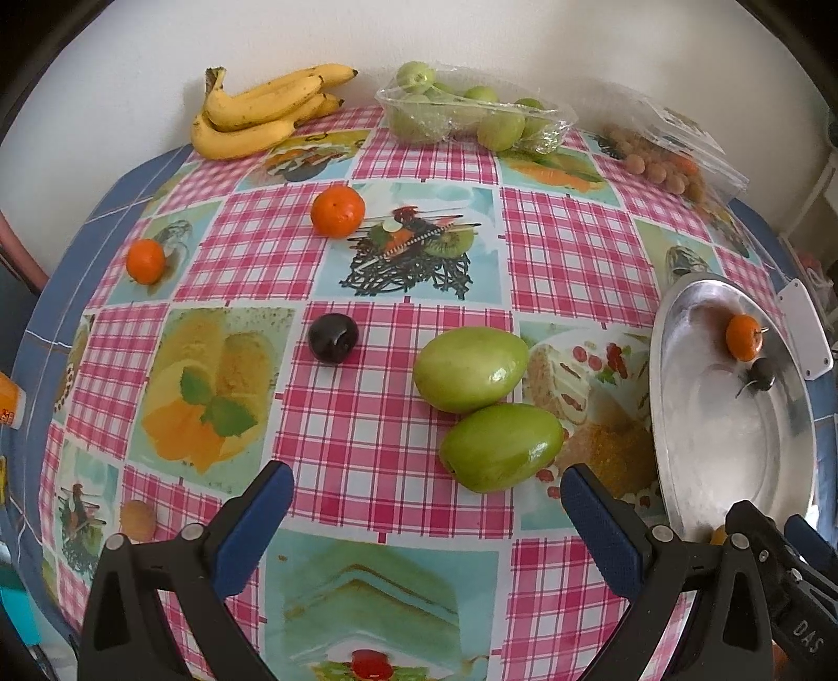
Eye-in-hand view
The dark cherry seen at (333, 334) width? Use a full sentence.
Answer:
A gripper closing on the dark cherry seen at (333, 334) needs an opening of about 25 millimeters.
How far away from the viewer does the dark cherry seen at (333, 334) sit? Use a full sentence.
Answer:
The z-distance from the camera to the dark cherry seen at (333, 334) is 154 millimeters.
